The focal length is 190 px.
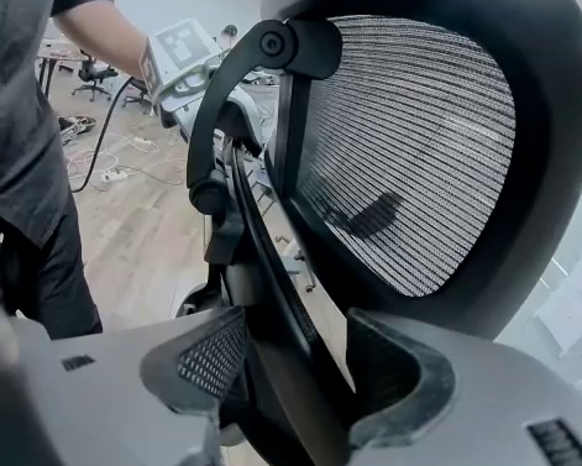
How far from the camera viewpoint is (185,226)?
1.204 metres

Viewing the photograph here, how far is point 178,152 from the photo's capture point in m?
1.776

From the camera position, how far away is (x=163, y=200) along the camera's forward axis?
1234 millimetres

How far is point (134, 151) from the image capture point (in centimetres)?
135.8

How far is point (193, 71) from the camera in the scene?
16.5cm

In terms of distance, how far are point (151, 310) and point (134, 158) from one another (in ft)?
4.481

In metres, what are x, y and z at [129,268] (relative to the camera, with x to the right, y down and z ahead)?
(-0.827, 0.192, 0.786)

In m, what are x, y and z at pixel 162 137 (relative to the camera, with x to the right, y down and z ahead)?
(-1.513, -1.089, 1.790)

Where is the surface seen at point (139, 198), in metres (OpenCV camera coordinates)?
(-1.072, -0.230, 1.101)

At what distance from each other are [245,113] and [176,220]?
120.7 cm

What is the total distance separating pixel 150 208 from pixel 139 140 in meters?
1.057

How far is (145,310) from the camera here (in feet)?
2.347

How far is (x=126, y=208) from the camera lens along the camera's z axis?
0.991 m

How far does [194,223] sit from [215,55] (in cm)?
126.8

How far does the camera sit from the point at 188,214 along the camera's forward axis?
1.295m

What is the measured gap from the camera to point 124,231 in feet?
2.913
